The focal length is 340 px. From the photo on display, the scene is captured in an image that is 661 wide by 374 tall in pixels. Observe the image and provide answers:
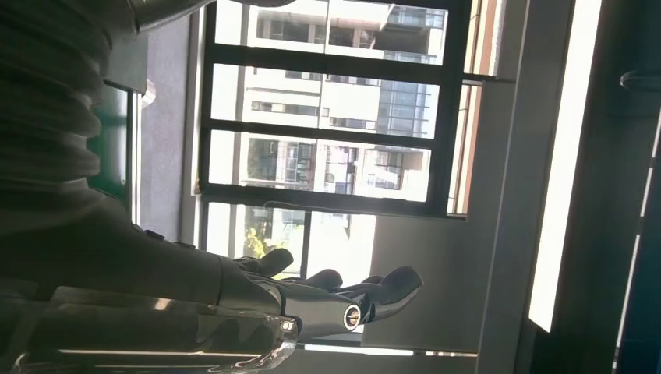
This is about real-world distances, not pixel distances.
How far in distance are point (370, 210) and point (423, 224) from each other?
14.97 inches

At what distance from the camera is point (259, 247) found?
2.481 m

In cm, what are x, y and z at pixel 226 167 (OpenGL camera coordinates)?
(-74.7, 17.7, -243.6)

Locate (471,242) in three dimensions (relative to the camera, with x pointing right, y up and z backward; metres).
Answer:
(0.971, -0.349, -2.280)

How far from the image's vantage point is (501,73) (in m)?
2.211

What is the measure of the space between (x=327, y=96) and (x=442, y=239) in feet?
4.214

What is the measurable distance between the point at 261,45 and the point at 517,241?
218.6cm

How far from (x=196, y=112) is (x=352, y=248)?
1.485 m

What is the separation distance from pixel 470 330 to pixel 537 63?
1802mm

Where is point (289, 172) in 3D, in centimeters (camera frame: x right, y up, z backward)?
(-28.7, 13.6, -242.6)

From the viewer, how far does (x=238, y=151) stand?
7.967ft

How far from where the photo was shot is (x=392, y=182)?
2.399 metres

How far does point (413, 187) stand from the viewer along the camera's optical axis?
2390mm

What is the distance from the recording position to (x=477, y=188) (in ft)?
7.452

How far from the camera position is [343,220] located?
2.439 metres

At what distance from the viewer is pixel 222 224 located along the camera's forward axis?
8.079ft

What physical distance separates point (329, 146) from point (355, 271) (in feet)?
3.056

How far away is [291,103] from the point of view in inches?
94.26
